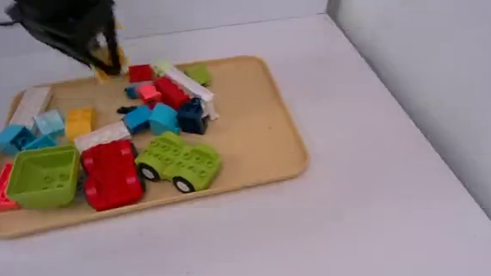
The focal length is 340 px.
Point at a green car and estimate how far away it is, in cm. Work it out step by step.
Location: (192, 167)
Opposite edges: (143, 149), (215, 176)
Apparent size = sqrt((215 - 143)^2 + (176 - 149)^2) = 77 px
Real size ≈ 9.6 cm
Depth = focal length * real size / apparent size = 340 * 9.6 / 77 = 42.4 cm
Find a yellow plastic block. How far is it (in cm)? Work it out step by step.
Location: (79, 119)
Opposite edges: (65, 124), (92, 124)
Apparent size = 92 - 65 = 27 px
Real size ≈ 3.5 cm
Depth = focal length * real size / apparent size = 340 * 3.5 / 27 = 44.1 cm
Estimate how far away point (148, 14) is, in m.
0.599
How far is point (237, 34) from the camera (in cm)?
63.7
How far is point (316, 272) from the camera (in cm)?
34.9
